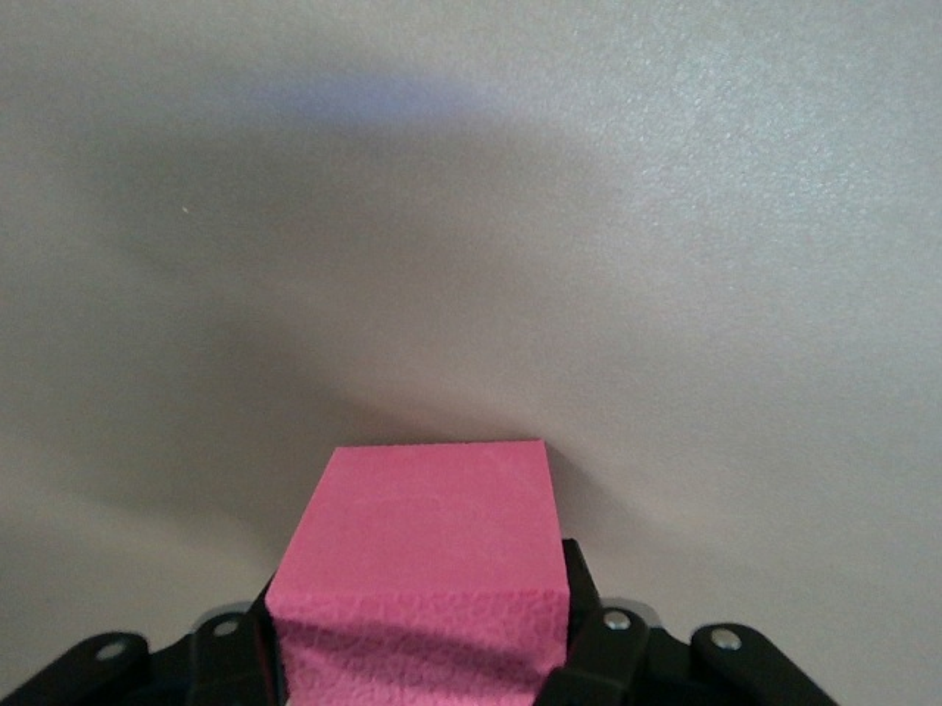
The pinkish-red block lies at roughly 11.2 centimeters from the camera.
